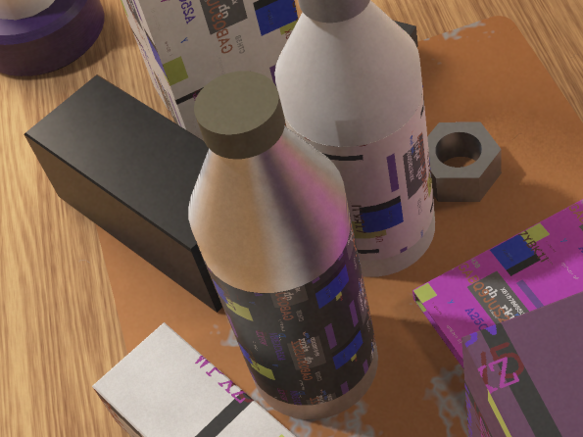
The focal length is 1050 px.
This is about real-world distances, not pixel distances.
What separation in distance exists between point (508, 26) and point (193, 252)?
25.6 centimetres

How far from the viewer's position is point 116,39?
678mm

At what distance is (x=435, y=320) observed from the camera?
50.2 cm

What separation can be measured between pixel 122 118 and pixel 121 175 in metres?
0.040

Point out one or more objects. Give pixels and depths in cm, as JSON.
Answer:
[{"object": "bottle", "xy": [281, 252], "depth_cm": 38.9}, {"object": "block", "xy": [128, 176], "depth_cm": 52.8}, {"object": "nut", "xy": [467, 146], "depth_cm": 56.4}]

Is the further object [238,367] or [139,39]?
[139,39]

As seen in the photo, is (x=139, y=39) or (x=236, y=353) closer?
(x=236, y=353)

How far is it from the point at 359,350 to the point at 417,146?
96 mm

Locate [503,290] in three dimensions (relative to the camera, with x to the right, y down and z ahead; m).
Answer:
(0.103, 0.035, 0.506)

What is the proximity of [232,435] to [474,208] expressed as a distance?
7.28 inches

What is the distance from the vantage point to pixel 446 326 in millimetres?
499

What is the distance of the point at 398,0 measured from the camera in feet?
2.156

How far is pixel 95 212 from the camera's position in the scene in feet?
1.862

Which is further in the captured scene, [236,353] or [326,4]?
[236,353]

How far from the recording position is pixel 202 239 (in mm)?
400

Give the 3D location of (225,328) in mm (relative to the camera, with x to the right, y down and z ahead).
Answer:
(-33, 56, 531)

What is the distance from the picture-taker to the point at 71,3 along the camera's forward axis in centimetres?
65.2

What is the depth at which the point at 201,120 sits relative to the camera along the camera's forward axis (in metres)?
0.363
